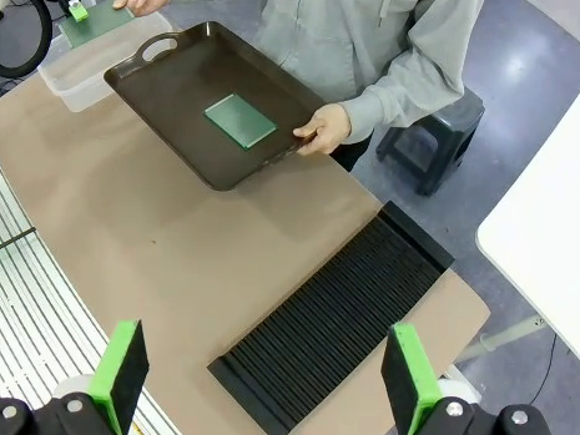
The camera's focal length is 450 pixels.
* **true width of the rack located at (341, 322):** 175 mm.
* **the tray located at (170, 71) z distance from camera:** 867 mm.
